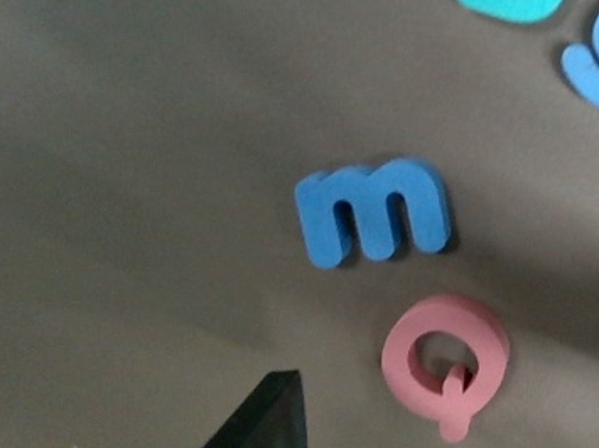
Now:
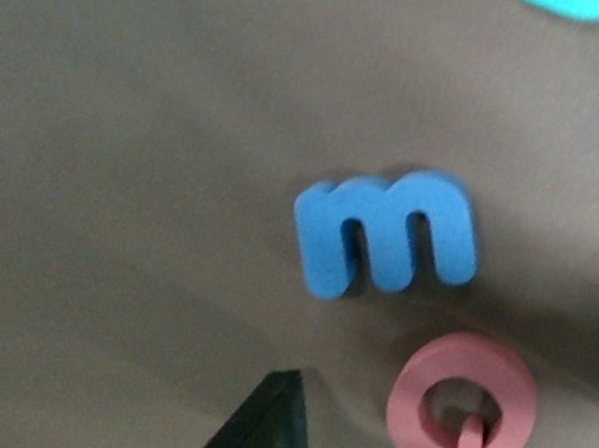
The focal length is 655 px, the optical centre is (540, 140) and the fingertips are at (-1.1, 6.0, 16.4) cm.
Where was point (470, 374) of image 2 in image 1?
[451, 329]
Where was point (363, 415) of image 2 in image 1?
[362, 362]
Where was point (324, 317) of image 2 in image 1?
[325, 282]
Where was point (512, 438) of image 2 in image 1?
[488, 382]
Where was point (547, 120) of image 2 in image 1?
[501, 109]
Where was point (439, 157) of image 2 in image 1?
[413, 145]
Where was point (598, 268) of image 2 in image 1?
[555, 234]
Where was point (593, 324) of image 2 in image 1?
[555, 280]
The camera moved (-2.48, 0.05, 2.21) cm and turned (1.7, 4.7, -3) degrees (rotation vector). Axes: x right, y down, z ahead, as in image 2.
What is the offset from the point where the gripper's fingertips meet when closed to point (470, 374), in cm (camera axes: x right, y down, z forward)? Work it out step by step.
Match in image 1: (451, 329)
Lens distortion: small
Corrected for the turn = (451, 329) rotated by (-1.7, -4.7, 3) degrees = (384, 347)
Disparity in x = 384 - 470 = -86 px
Pixels from centre = 384 - 540 = -156 px
Depth = (focal length * move right - pixels from centre * move ahead) / disparity = (655 * (-2.48) - (-156) * 2.21) / (-86) = (-1624.4 - (-344.76)) / (-86) = -1279.64 / (-86) = 14.9 cm
Right of the camera = (x - centre x) * depth / focal length = (470 - 540) * 14.9 / 655 = -1.6 cm
Down from the camera = (y - centre y) * depth / focal length = (374 - 140) * 14.9 / 655 = 5.3 cm
Offset = (right, down, depth) - fingertips = (-1.6, 5.3, 14.9) - (-1.1, 6.0, 16.4) = (-0.5, -0.7, -1.5) cm
Between the fingers? yes
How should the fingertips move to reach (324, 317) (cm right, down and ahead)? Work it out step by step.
Match in image 1: (325, 282)
Lens distortion: small
Corrected for the turn = (325, 282) rotated by (-1.7, -4.7, 3) degrees = (254, 294)
Disparity in x = 254 - 324 = -70 px
Pixels from centre = 254 - 540 = -286 px
Depth = (focal length * move right - pixels from centre * move ahead) / disparity = (655 * (-2.48) - (-286) * 2.21) / (-70) = (-1624.4 - (-632.06)) / (-70) = -992.34 / (-70) = 14.2 cm
Right of the camera = (x - centre x) * depth / focal length = (324 - 540) * 14.2 / 655 = -4.7 cm
Down from the camera = (y - centre y) * depth / focal length = (317 - 140) * 14.2 / 655 = 3.8 cm
Offset = (right, down, depth) - fingertips = (-4.7, 3.8, 14.2) - (-1.1, 6.0, 16.4) = (-3.6, -2.2, -2.2) cm
Between the fingers? no
